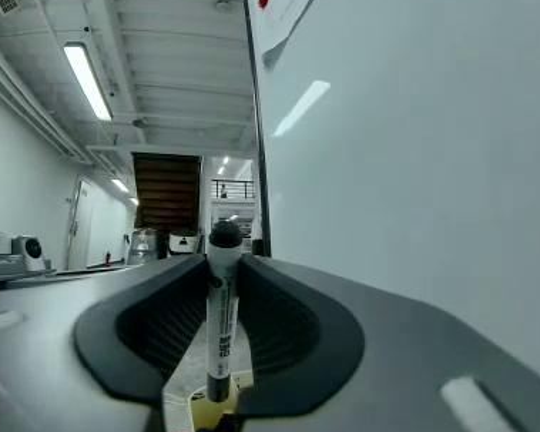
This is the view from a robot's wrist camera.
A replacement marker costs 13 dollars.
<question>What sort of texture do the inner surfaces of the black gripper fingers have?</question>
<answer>They are covered in a fine pattern of small raised bumps or ridges.</answer>
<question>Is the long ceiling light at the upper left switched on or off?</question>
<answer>It is switched on and glowing bright white.</answer>
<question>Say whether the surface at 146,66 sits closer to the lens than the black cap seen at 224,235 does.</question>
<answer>No</answer>
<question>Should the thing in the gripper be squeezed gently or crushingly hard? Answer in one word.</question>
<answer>Gently</answer>
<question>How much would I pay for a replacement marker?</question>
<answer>13 dollars</answer>
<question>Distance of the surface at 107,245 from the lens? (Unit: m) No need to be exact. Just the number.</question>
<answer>4.1</answer>
